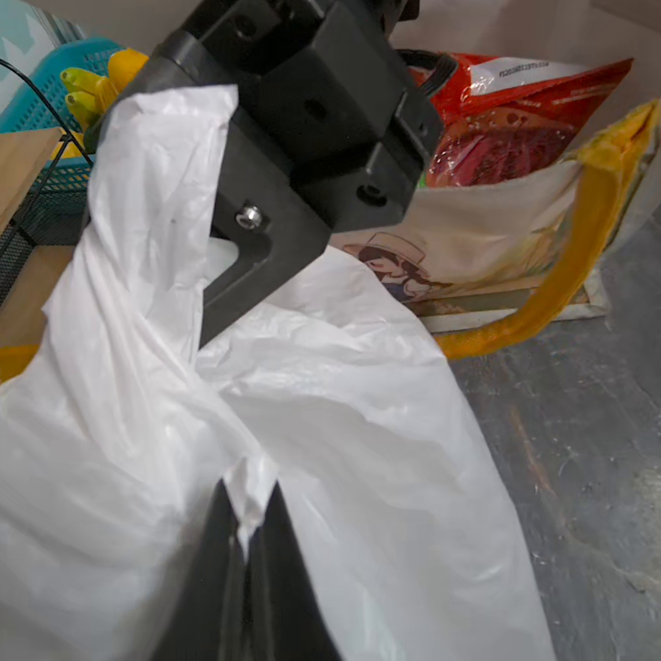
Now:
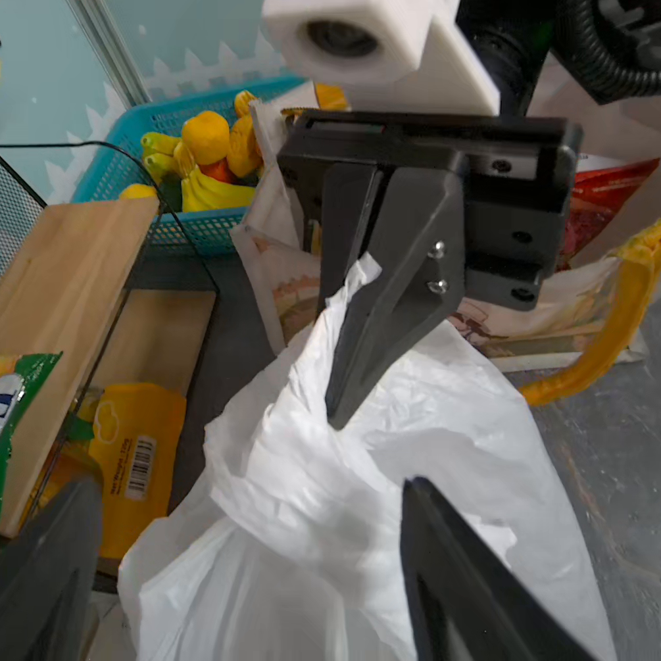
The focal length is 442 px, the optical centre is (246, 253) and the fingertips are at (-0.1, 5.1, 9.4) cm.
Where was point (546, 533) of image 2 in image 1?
[466, 528]
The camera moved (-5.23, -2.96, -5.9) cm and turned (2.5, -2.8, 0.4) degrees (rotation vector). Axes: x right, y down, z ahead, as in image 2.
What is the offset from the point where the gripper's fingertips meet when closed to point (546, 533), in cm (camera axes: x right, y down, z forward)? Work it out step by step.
Match in image 1: (466, 528)
Lens distortion: small
Corrected for the turn = (466, 528) rotated by (-2.5, 2.8, -0.4) degrees = (503, 562)
Shift in x = 503 - 546 = -43 px
Pixels from centre = 503 - 246 = 257 px
Depth = (focal length * move right - pixels from centre * move ahead) / shift = (442 * (-5.23) - 257 * (-5.9)) / (-43) = (-2311.66 - (-1516.3)) / (-43) = -795.36 / (-43) = 18.5 cm
Right of the camera ~ 12.6 cm
Down from the camera ~ 11.1 cm
From the fingertips = (right, down, depth) - fingertips = (12.6, 11.1, 18.5) - (-0.1, 5.1, 9.4) = (12.7, 6.0, 9.1) cm
Between the fingers? no
